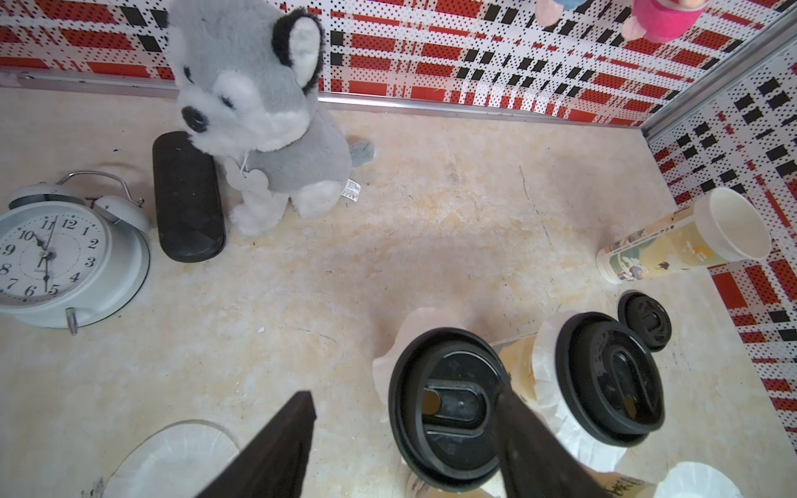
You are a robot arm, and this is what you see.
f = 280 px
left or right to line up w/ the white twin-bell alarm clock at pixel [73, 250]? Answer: left
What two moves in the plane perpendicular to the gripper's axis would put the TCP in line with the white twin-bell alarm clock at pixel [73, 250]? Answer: 32.0 cm left, then 3.8 cm down
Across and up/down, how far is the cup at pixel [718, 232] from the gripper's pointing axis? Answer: 36.1 cm right, then 4.3 cm down
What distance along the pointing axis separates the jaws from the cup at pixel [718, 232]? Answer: approximately 22.9 cm
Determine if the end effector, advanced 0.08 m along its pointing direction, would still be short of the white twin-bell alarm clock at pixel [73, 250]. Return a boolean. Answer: true
